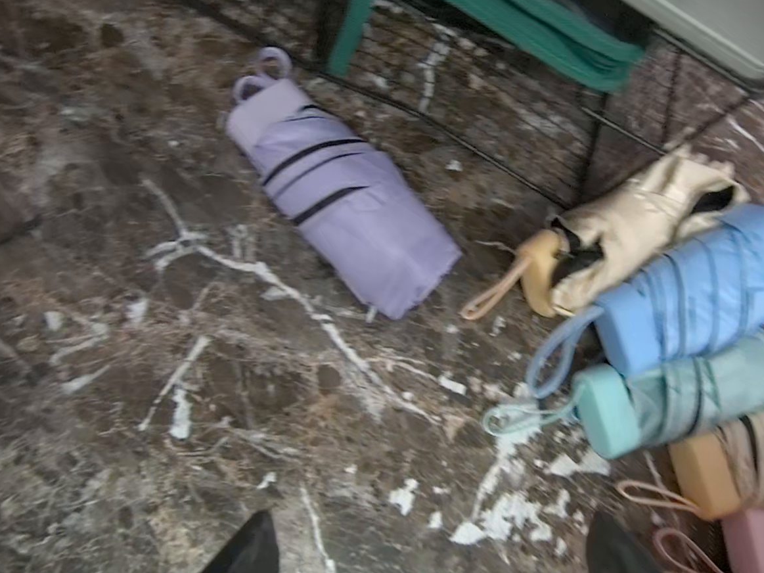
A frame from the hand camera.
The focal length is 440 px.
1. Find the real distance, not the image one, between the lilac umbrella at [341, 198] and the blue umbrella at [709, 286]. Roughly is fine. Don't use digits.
Twenty-three centimetres.
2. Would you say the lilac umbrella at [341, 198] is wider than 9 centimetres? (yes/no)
No.
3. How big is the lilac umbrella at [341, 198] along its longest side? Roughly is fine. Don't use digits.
Nineteen centimetres.
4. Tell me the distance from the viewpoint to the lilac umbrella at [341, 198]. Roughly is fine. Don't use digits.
Twenty-six centimetres.
